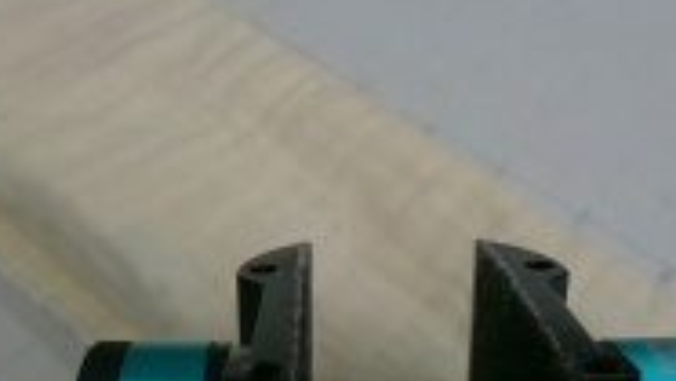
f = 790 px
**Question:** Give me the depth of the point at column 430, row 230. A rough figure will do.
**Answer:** 14 cm

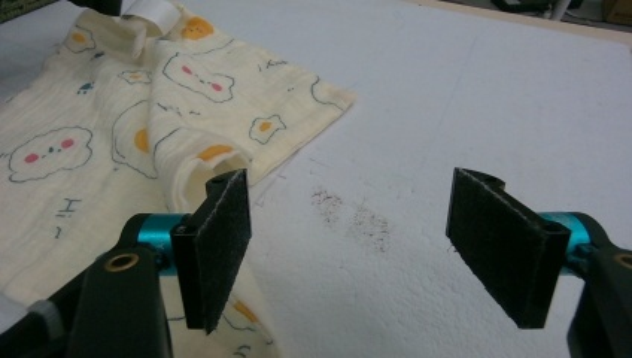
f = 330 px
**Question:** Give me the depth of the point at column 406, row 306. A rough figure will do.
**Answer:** 15 cm

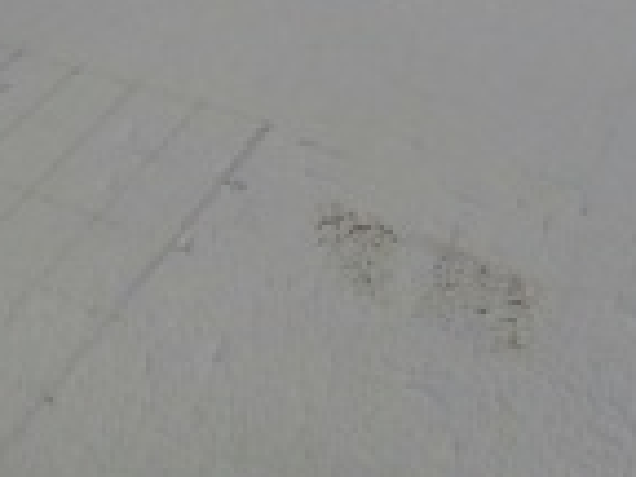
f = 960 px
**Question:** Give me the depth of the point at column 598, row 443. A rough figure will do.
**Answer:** 18 cm

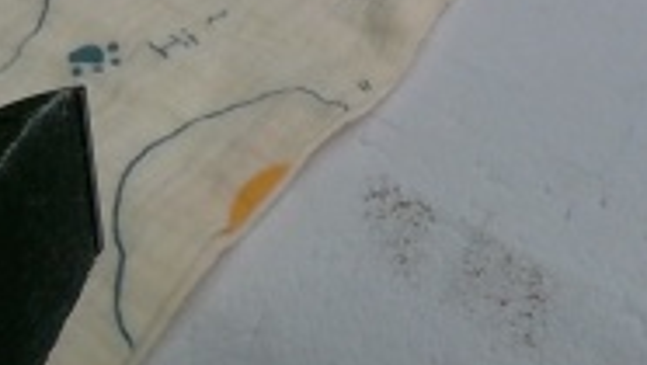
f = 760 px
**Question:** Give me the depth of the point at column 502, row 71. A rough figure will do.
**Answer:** 22 cm

